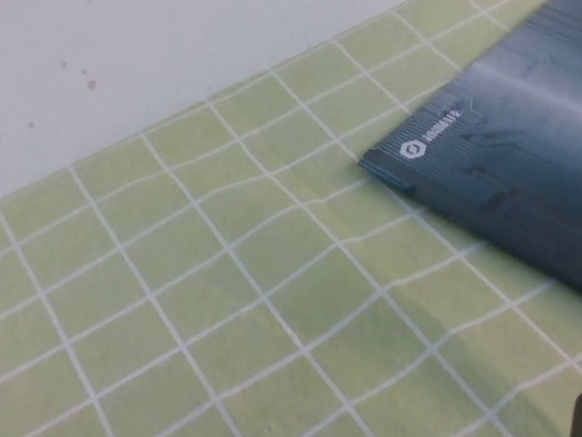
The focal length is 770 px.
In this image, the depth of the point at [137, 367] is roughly 0.41 metres.
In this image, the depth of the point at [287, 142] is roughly 0.51 metres.
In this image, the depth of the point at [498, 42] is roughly 0.54 metres.
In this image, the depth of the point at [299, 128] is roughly 0.52 metres.
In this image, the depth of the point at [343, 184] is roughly 0.47 metres.
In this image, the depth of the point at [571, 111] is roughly 0.47 metres.
